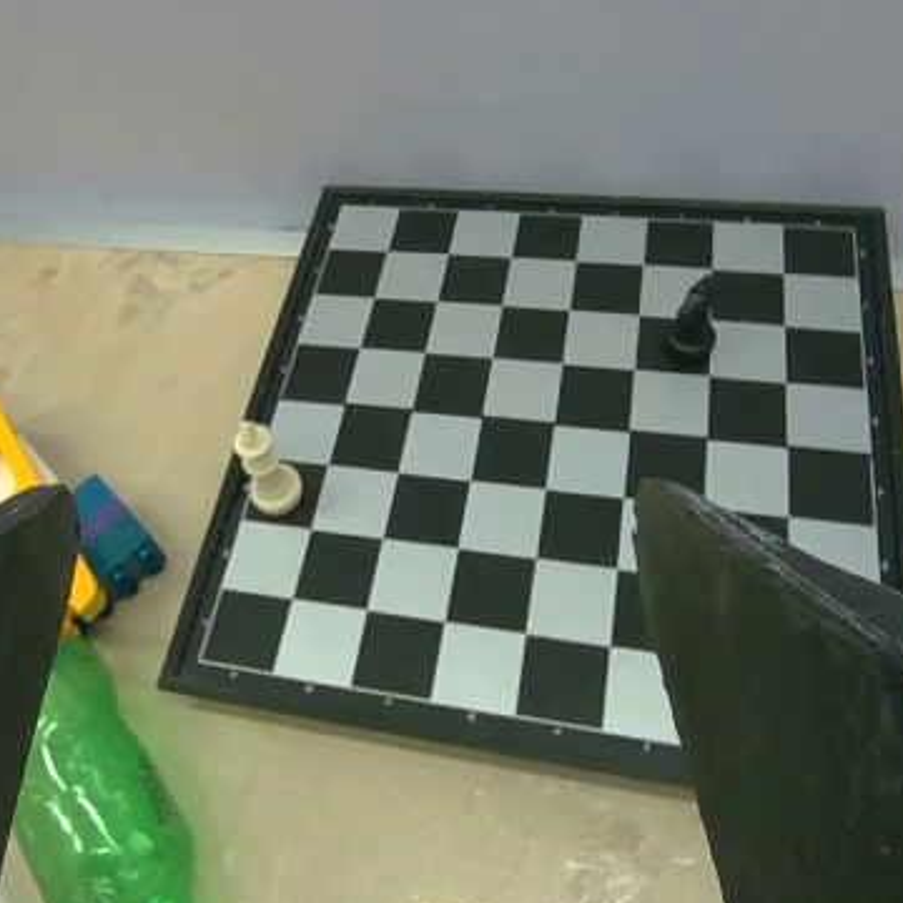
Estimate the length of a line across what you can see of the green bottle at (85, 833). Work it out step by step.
Actual size ≈ 5.9 cm
Edges: (28, 862), (167, 793)
Size in the image = √((167 − 28)² + (862 − 793)²) = 155 px
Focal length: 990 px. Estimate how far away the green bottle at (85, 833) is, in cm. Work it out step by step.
Depth = focal length × actual size / size in the image = 990 × 5.9 / 155 = 37.7 cm
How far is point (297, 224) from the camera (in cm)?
61.9
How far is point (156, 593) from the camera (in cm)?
48.6
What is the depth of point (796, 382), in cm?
47.0
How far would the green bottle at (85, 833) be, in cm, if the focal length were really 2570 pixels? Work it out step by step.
Depth = focal length × actual size / size in the image = 2570 × 5.9 / 155 = 97.8 cm
